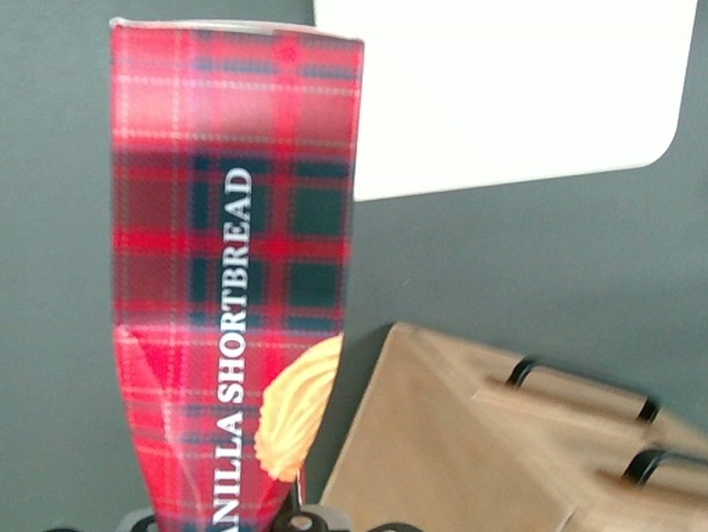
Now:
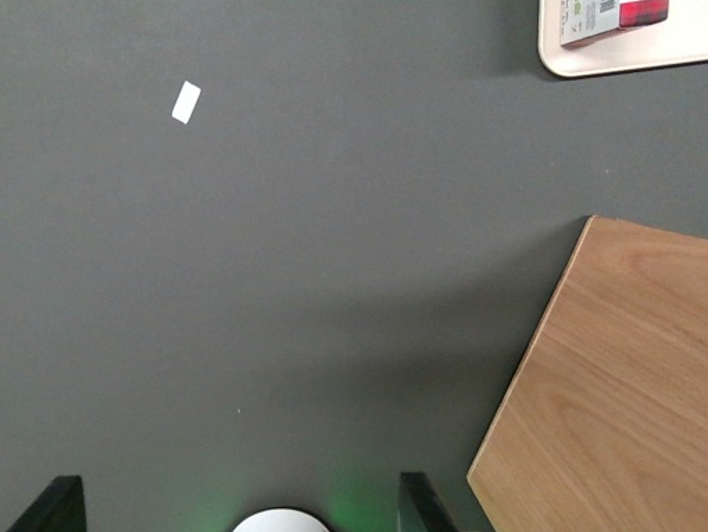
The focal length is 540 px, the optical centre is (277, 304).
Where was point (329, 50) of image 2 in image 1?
[112, 176]
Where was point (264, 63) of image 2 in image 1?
[42, 189]
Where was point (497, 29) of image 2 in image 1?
hidden
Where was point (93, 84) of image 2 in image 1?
out of view
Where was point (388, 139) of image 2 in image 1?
hidden
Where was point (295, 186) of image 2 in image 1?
[90, 308]
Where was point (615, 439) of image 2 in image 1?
out of view
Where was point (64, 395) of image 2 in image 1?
out of view
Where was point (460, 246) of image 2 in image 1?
hidden
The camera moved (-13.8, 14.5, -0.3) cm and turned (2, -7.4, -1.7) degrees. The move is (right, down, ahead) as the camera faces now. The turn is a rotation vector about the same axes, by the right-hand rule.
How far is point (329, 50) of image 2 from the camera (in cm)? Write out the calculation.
In image 1: (112, 176)
Lens distortion: small
Without the rotation = (112, 176) rotated by (-2, 7.4, 1.7) degrees = (190, 196)
Parallax in y = 196 - 50 = 146 px
Pixels from centre = 196 - 304 = -108 px
Depth = (focal length * move down - pixels from centre * move ahead) / parallax = (540 * 14.5 - (-108) * (-0.3)) / 146 = (7830 - 32.4) / 146 = 7797.6 / 146 = 53.4 cm
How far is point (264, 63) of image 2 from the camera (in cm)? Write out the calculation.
In image 1: (42, 189)
Lens distortion: small
Without the rotation = (42, 189) rotated by (-2, 7.4, 1.7) degrees = (125, 208)
Parallax in y = 208 - 63 = 145 px
Pixels from centre = 208 - 304 = -96 px
Depth = (focal length * move down - pixels from centre * move ahead) / parallax = (540 * 14.5 - (-96) * (-0.3)) / 145 = (7830 - 28.8) / 145 = 7801.2 / 145 = 53.8 cm
